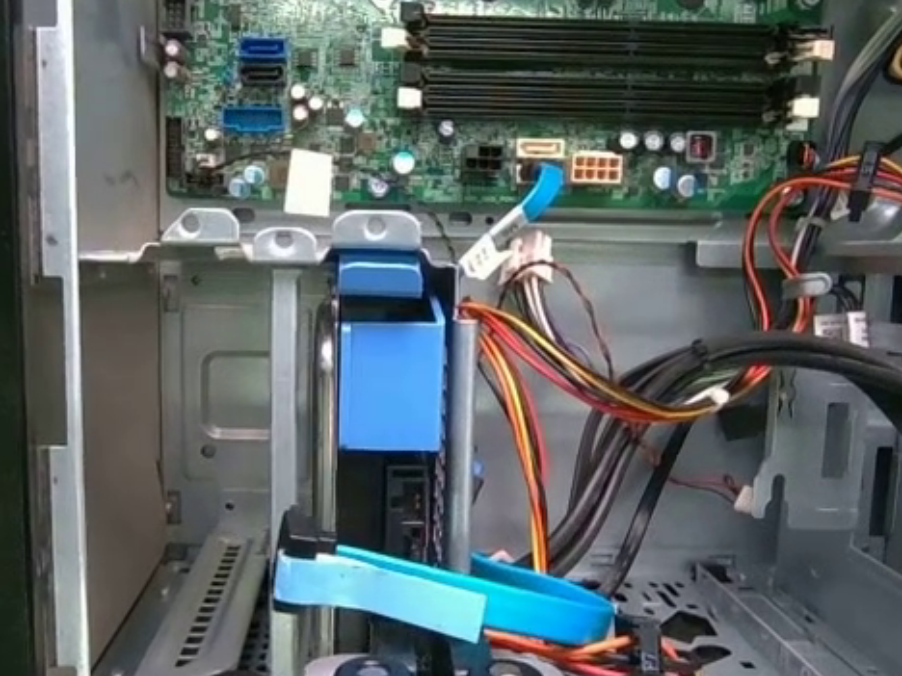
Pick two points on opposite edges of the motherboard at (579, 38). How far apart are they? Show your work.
Real size: about 24.5 cm
Endpoints: (159, 33), (829, 42)
Apparent size = sqrt((829 - 159)^2 + (42 - 33)^2) = 670 px
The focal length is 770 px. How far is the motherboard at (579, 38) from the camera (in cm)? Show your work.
Depth = focal length * real size / apparent size = 770 * 24.5 / 670 = 28.2 cm
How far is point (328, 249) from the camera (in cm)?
15.5
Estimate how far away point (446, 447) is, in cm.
16.8
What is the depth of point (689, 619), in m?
0.289
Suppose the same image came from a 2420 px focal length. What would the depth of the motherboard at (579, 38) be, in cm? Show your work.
Depth = focal length * real size / apparent size = 2420 * 24.5 / 670 = 88.5 cm
